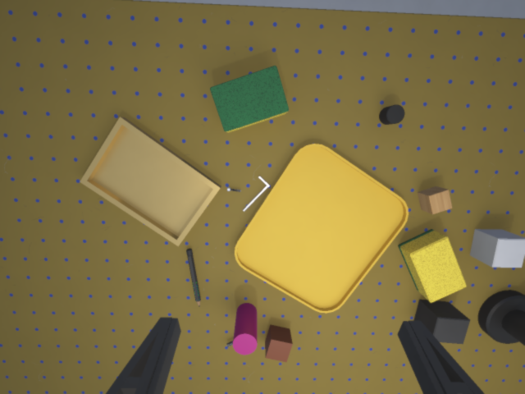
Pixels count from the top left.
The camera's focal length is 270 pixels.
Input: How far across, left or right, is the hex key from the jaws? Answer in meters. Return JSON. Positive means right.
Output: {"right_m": -0.019}
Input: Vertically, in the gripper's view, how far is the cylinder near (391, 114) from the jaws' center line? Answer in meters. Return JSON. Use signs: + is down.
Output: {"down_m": -0.009}
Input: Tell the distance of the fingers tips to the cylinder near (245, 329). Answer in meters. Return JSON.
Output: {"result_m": 0.306}
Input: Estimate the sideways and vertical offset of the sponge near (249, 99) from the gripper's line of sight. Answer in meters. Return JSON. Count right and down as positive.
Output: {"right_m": -0.031, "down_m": -0.031}
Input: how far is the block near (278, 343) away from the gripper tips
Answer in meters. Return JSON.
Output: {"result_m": 0.359}
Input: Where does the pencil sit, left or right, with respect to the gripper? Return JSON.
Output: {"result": "left"}
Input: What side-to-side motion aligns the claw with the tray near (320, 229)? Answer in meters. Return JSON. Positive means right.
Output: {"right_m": 0.076}
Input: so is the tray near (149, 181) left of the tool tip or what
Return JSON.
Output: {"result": true}
